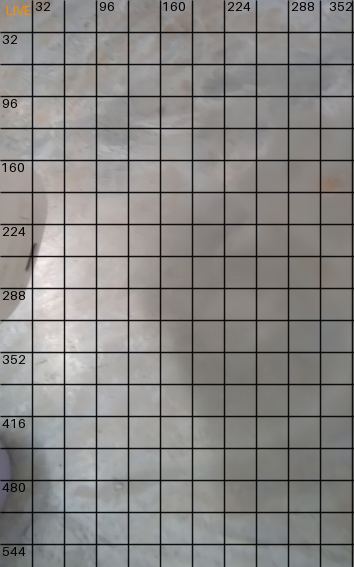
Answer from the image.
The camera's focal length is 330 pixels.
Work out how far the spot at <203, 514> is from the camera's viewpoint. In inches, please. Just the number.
5.4

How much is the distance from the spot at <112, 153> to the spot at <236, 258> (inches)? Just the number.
3.3

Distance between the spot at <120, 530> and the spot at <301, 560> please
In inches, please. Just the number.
2.4

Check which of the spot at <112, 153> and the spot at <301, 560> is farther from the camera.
spot at <112, 153>

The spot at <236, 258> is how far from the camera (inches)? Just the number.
5.7

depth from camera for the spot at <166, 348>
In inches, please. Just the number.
5.8

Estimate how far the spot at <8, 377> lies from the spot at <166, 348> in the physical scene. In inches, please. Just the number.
3.1

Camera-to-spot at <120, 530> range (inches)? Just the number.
5.7

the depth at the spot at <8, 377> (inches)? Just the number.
6.5

